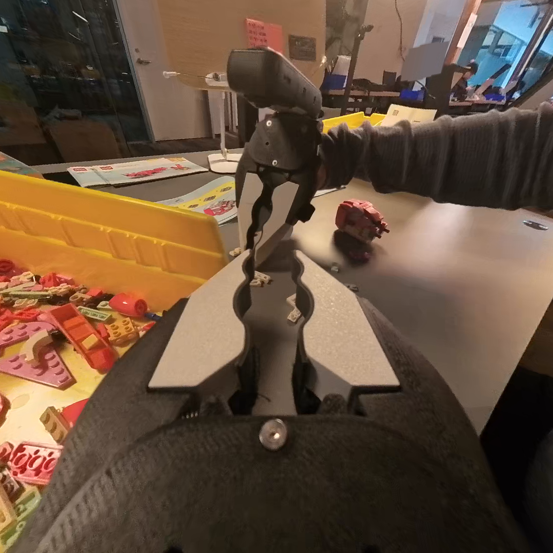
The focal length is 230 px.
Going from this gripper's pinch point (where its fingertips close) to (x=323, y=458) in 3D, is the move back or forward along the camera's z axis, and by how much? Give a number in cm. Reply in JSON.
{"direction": "back", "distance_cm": 10.6}

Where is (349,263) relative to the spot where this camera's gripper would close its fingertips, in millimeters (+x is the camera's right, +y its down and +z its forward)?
(92, -1, 142)

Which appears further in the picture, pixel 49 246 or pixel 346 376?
pixel 49 246

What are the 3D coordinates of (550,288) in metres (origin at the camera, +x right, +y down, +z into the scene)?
(0.333, 0.014, 0.282)

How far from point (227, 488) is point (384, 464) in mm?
31

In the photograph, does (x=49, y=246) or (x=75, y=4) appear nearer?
(x=49, y=246)

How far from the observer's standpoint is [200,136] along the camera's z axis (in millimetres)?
3793

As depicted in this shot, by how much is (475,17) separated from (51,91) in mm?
6940

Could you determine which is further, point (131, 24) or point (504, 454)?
point (131, 24)

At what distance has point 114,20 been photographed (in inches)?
107.48

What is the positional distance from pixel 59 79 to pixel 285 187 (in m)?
4.50

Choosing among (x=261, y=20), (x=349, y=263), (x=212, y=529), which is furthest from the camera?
(x=261, y=20)

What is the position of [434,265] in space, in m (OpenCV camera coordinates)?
(0.207, -0.015, 0.304)

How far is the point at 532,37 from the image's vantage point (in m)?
4.26

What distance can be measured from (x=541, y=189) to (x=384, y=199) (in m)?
0.24

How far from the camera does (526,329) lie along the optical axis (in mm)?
228

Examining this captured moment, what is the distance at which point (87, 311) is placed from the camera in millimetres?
199

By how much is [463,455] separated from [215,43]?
24.65 inches

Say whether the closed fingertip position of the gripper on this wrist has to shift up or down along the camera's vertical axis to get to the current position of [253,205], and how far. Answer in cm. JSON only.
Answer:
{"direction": "up", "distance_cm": 6.3}

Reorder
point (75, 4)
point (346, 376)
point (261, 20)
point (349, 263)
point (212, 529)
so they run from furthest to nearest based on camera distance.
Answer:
1. point (75, 4)
2. point (261, 20)
3. point (349, 263)
4. point (346, 376)
5. point (212, 529)

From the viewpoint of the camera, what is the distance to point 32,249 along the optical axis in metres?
0.21

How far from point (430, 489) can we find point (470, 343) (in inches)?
8.91

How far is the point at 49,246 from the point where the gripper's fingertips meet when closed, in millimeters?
208

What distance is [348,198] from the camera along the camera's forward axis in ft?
1.52

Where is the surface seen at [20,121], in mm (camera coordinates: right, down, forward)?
(-2234, -1346, 2020)

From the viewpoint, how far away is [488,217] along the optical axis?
1.424 feet

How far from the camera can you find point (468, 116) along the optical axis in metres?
0.26
